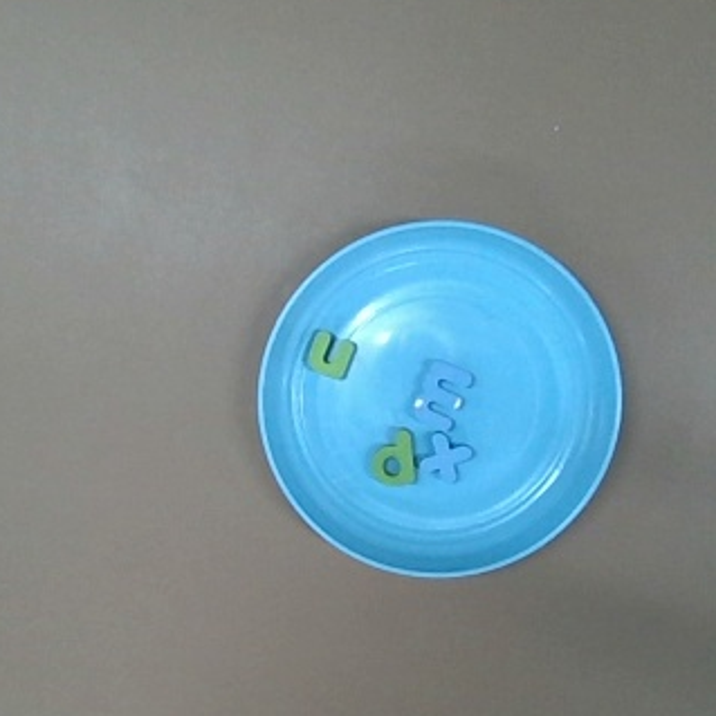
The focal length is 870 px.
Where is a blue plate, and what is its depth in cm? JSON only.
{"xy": [438, 450], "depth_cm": 50.1}
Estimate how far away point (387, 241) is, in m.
0.480
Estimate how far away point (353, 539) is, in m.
0.506
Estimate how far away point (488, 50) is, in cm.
47.7
